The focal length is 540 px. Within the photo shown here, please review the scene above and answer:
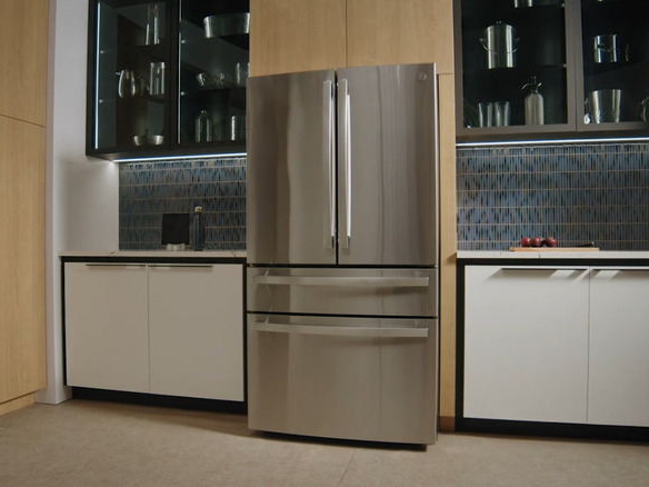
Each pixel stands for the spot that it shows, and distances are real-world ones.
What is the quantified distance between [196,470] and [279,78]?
1657 millimetres

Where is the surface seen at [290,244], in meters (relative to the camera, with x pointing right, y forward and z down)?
(-0.15, 2.36, 0.00)

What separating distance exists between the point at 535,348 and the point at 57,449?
2.09 meters

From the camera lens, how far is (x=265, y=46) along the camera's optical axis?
270cm

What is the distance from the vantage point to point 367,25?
258cm

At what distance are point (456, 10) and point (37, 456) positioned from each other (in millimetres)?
2753

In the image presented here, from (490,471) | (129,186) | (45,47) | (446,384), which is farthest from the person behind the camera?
(129,186)

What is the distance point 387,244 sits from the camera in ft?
7.51

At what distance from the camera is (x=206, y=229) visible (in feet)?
10.9

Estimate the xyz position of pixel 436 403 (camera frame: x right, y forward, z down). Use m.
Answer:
(0.46, 2.27, 0.66)

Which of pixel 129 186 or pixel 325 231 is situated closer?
pixel 325 231

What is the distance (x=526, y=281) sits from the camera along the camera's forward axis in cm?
241

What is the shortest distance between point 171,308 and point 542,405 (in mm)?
1802

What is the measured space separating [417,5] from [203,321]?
6.01 ft

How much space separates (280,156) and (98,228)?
1531mm

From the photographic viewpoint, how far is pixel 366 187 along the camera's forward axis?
231cm

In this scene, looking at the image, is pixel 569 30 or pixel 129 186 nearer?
pixel 569 30

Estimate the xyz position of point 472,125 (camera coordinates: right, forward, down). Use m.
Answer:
(0.73, 2.72, -0.59)

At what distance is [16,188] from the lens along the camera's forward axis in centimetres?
272

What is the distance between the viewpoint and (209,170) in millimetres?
3333

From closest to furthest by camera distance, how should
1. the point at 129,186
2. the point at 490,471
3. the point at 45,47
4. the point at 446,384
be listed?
the point at 490,471, the point at 446,384, the point at 45,47, the point at 129,186

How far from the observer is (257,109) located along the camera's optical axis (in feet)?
7.92
